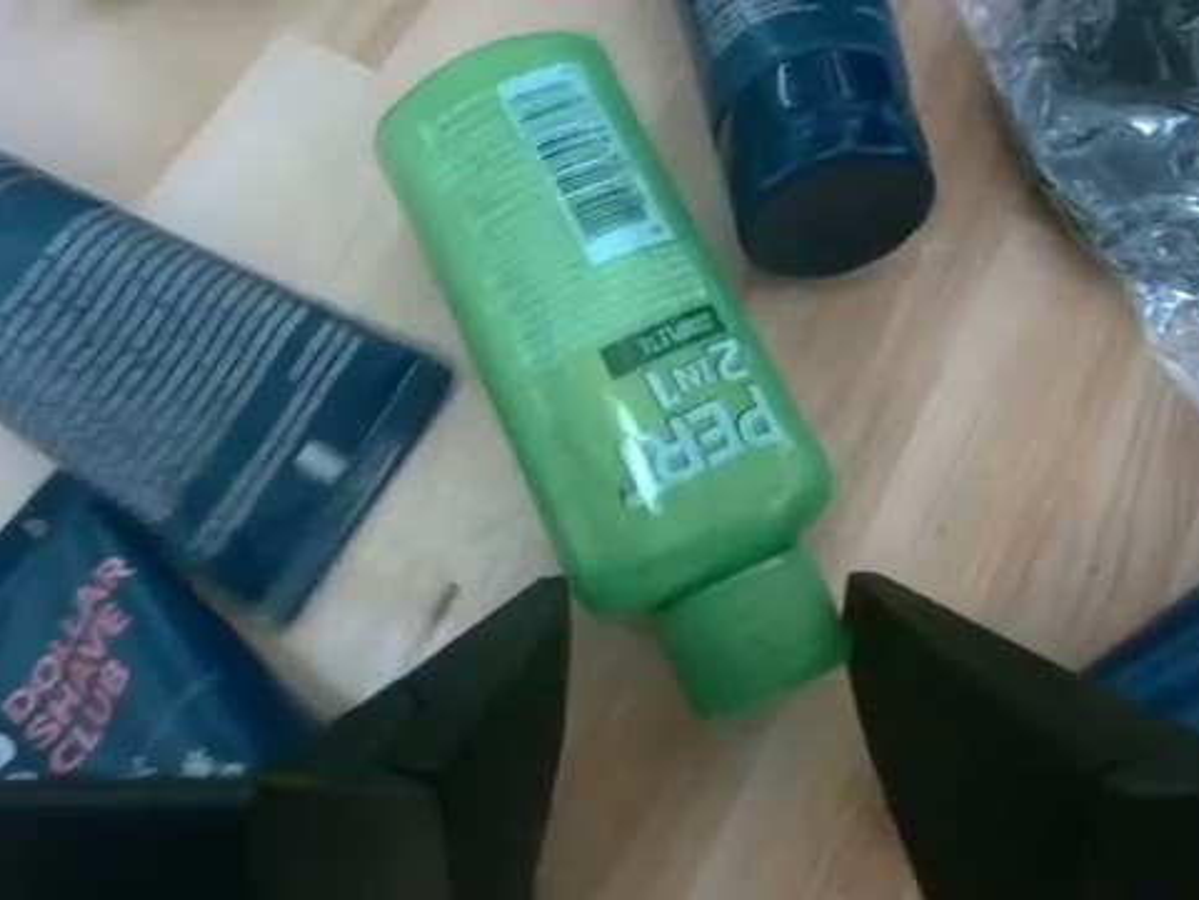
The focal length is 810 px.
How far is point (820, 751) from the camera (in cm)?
11.3
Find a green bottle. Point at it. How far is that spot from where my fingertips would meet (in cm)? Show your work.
Where the fingertips would meet: pixel (717, 599), depth ≈ 11.0 cm
Green bottle: pixel (668, 448), depth ≈ 9.7 cm
Ahead = object depth − fingertip depth = 9.7 − 11.0 = -1.3 cm
Right of the fingertips ≈ -0.7 cm
Down from the fingertips ≈ -2.0 cm
Straight-line distance = √(ahead² + right² + down²) = √((-1.3)² + (-0.7)² + (-2.0)²) = 2.5 cm
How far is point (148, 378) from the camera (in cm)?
11.4
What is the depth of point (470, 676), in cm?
7.4
